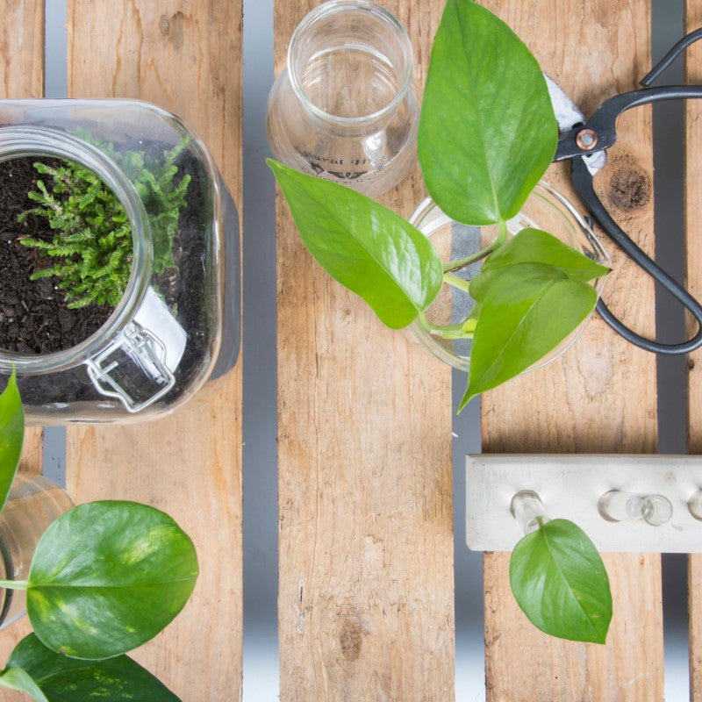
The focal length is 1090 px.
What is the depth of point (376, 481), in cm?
63.0
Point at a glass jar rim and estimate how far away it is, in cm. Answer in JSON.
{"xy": [566, 210], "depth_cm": 58.2}
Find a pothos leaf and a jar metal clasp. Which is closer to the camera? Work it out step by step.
Pothos leaf: at (527, 306), depth ≈ 43.3 cm
Jar metal clasp: at (132, 368), depth ≈ 52.8 cm
Comparison: 43.3 < 52.8
Answer: pothos leaf
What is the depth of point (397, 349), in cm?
63.1
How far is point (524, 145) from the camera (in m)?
0.48
